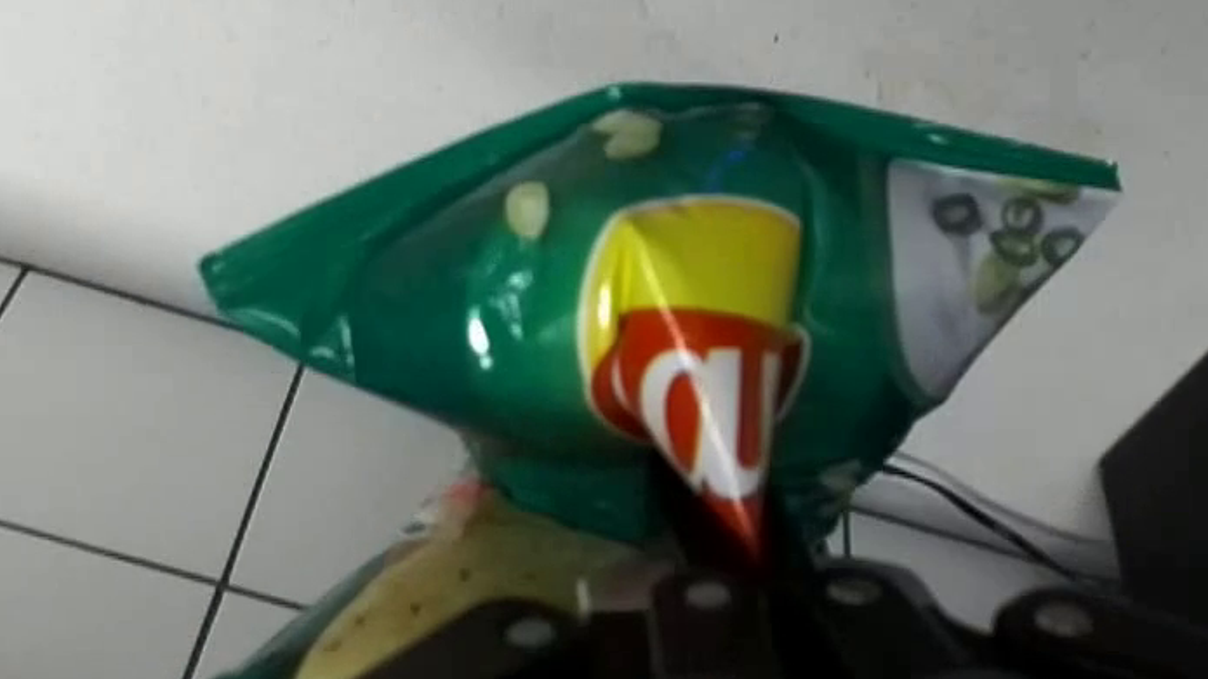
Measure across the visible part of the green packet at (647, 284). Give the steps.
Real span ~ 6.1 cm
Edges: (596, 531), (689, 86)
Span in the image = sqrt((689 - 596)**2 + (531 - 86)**2) = 455 px
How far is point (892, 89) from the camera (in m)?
0.668
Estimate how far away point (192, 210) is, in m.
0.819
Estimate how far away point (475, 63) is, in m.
0.701
